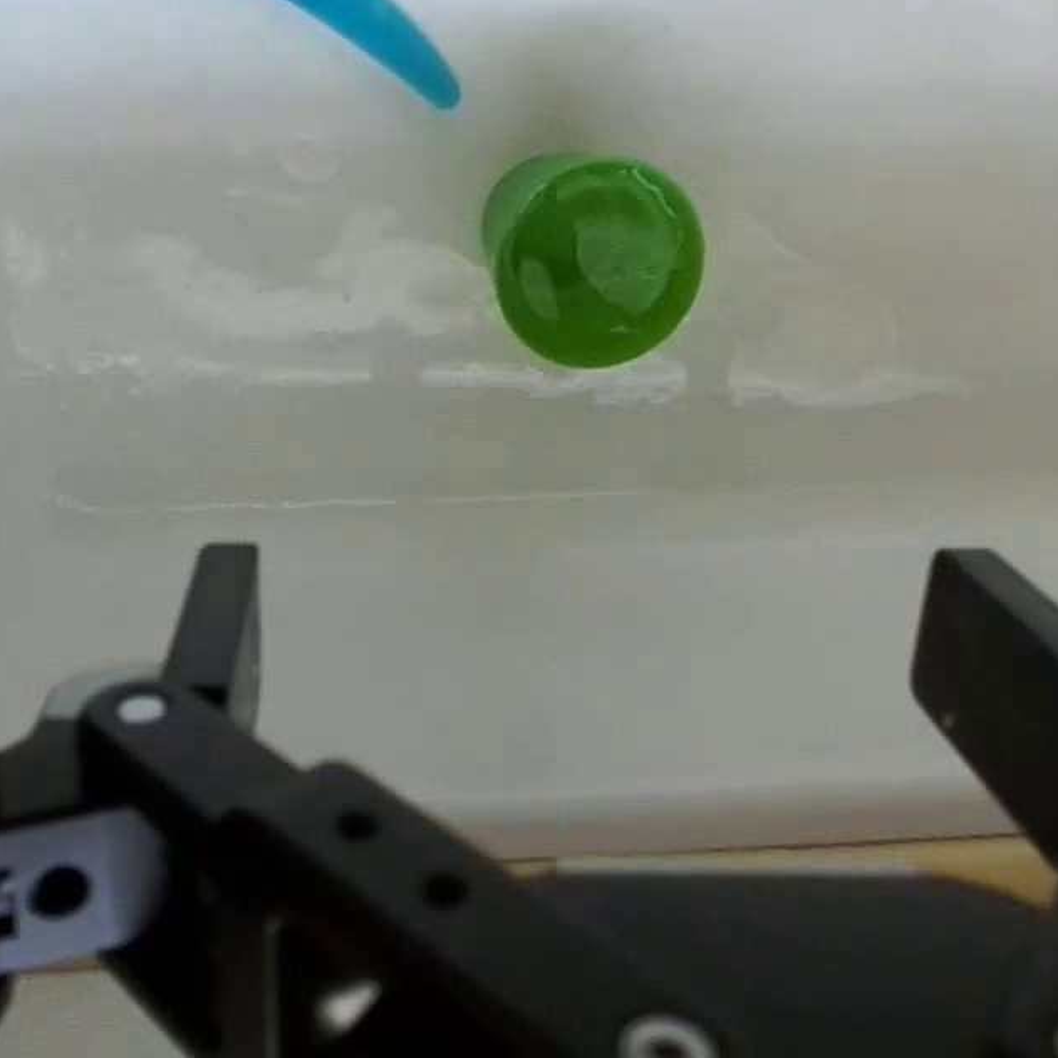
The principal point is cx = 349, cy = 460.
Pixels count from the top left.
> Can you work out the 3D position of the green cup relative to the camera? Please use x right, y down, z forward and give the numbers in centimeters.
[8.7, -8.5, 44.6]
